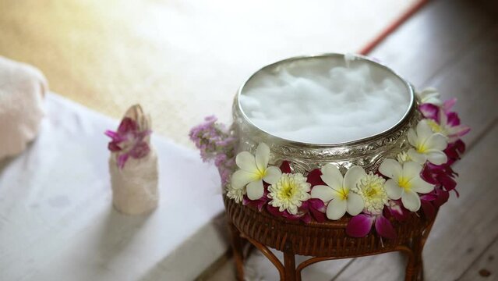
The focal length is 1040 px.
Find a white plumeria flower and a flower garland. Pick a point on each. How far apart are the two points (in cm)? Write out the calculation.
White plumeria flower: pixel (255, 172), depth ≈ 133.4 cm
Flower garland: pixel (357, 185), depth ≈ 129.7 cm
Gap in the image plane ≈ 12.8 cm
Depth gap = 133.4 - 129.7 = 3.7 cm
Distance = √(gap in the image plane² + depth gap²) = √(12.8² + 3.7²) = 13.3 cm
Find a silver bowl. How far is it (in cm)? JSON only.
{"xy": [326, 151], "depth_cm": 131.4}
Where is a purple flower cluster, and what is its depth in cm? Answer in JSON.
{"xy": [215, 145], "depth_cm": 141.6}
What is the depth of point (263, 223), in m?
1.355
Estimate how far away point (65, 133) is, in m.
1.787
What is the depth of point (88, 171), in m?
1.705
